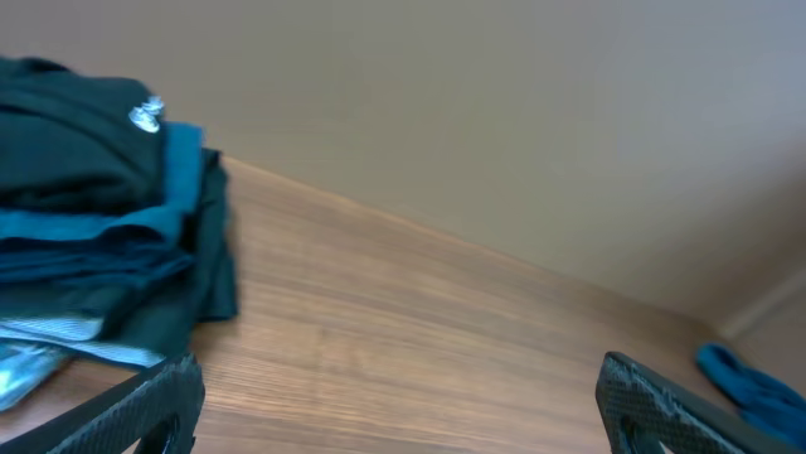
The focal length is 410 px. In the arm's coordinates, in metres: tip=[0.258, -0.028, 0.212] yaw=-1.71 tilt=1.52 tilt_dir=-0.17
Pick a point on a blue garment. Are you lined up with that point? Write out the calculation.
Blue garment: at (63, 247)
Spot straight below the gripper: below the picture
Error right in the picture ≈ -0.161 m
Error up in the picture ≈ 0.139 m
Picture right, in the arm's axes = (cos(yaw), sin(yaw)) = (cos(-1.71), sin(-1.71)) = (-0.139, -0.990)
Picture up, in the arm's axes = (-sin(yaw), cos(yaw)) = (0.990, -0.139)
Move = error right · picture right + error up · picture up = -0.161 · (-0.139, -0.990) + 0.139 · (0.990, -0.139) = (0.160, 0.140) m
Target = tip + move = (0.258, -0.028) + (0.160, 0.140) = (0.418, 0.112) m
Distance to move = √(0.160² + 0.140²) = 0.213 m
Lined up (within 0.02 m)? 0.213 ≥ 0.02, so no
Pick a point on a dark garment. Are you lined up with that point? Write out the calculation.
Dark garment: at (79, 157)
Spot straight below the gripper: below the picture
Error right in the picture ≈ -0.183 m
Error up in the picture ≈ 0.184 m
Picture right, in the arm's axes = (cos(yaw), sin(yaw)) = (cos(-1.71), sin(-1.71)) = (-0.139, -0.990)
Picture up, in the arm's axes = (-sin(yaw), cos(yaw)) = (0.990, -0.139)
Move = error right · picture right + error up · picture up = -0.183 · (-0.139, -0.990) + 0.184 · (0.990, -0.139) = (0.208, 0.156) m
Target = tip + move = (0.258, -0.028) + (0.208, 0.156) = (0.466, 0.128) m
Distance to move = √(0.208² + 0.156²) = 0.260 m
Lined up (within 0.02 m)? 0.260 ≥ 0.02, so no
